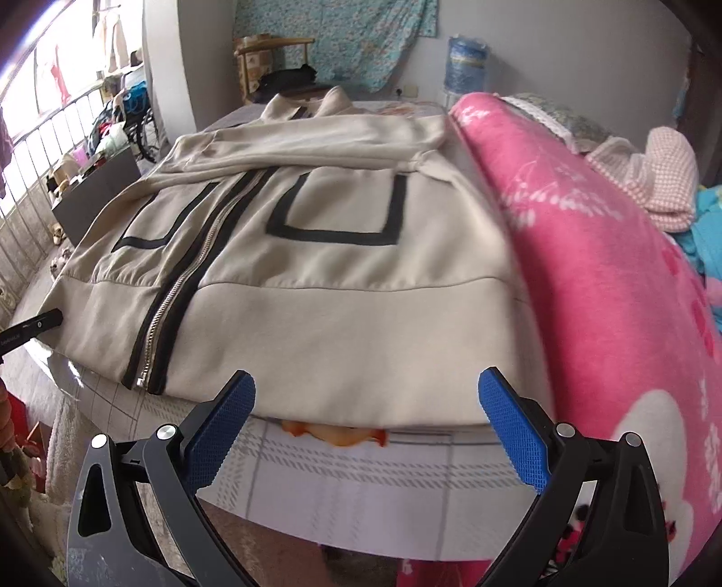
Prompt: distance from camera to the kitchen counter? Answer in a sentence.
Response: I can't answer that: there isn't a kitchen counter in the photo.

Prompt: At which pixel can you see a shiny metal zip, and how far away, in centimetres?
Response: (175,290), 17.8 cm

